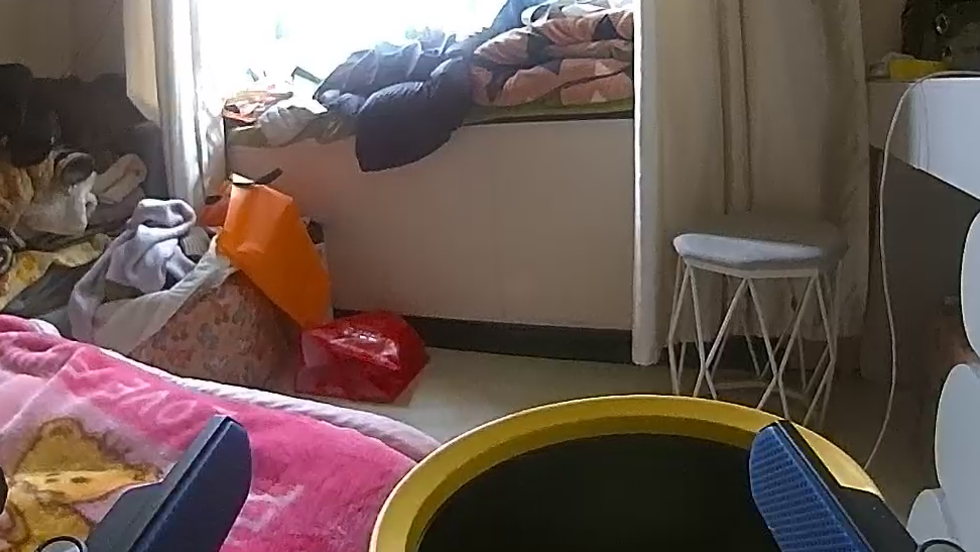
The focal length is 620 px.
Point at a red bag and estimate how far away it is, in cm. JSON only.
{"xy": [361, 349], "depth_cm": 157.8}
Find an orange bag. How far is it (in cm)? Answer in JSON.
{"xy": [273, 253], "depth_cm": 157.3}
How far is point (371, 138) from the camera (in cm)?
165.7
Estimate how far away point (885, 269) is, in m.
1.196
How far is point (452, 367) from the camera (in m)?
1.687
